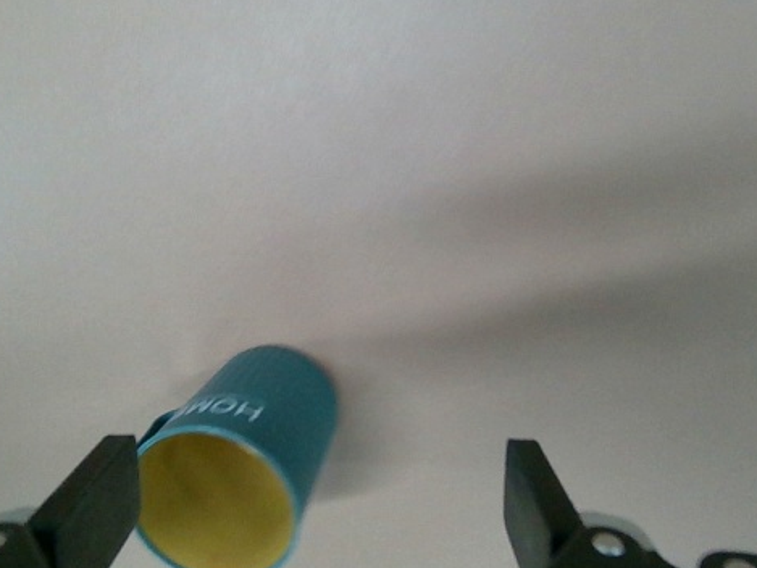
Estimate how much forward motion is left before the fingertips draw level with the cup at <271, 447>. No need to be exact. about 0.10 meters
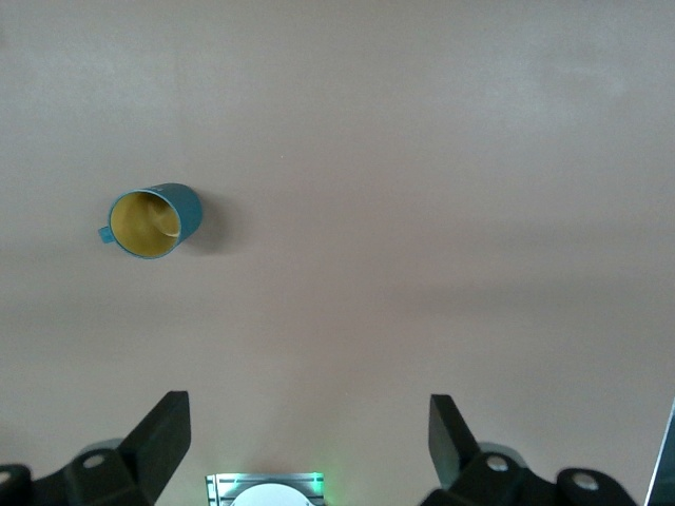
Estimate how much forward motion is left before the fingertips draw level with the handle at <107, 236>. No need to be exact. about 0.32 meters
